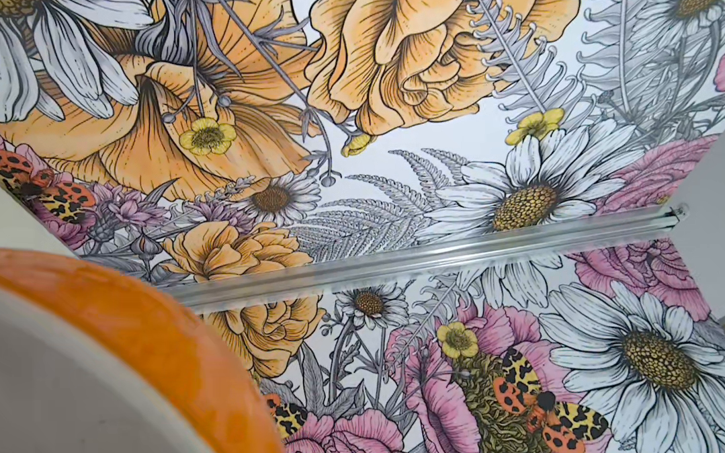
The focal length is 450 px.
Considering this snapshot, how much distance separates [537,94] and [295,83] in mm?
292

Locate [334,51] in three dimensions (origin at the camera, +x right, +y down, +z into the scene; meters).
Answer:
(-0.032, -0.165, 0.460)

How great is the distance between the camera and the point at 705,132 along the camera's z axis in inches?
27.77

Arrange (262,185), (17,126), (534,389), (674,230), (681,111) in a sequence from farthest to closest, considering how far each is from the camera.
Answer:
(674,230) → (534,389) → (681,111) → (262,185) → (17,126)

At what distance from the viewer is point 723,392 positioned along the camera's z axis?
728 mm

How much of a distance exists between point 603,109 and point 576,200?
7.69 inches

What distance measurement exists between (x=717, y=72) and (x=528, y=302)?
37.3 cm

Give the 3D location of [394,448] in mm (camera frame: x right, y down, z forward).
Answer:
(40, 308, 684)

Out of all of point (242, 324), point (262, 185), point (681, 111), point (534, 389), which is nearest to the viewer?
point (262, 185)

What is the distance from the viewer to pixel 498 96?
22.21 inches

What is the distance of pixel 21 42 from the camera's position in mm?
368

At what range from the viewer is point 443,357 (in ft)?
2.463

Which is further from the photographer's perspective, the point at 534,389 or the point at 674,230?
the point at 674,230

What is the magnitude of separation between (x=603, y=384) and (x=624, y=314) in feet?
0.384

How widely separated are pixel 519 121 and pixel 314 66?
11.19 inches

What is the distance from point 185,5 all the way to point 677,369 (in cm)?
80.6

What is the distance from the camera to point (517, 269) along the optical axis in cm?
82.5

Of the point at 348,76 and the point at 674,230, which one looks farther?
the point at 674,230

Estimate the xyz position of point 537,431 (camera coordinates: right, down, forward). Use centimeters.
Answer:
(24.5, 27.8, 69.9)

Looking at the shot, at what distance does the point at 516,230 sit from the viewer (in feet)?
2.715

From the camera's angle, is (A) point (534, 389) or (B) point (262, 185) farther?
(A) point (534, 389)

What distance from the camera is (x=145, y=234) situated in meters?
0.633

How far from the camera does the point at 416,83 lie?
51.9cm
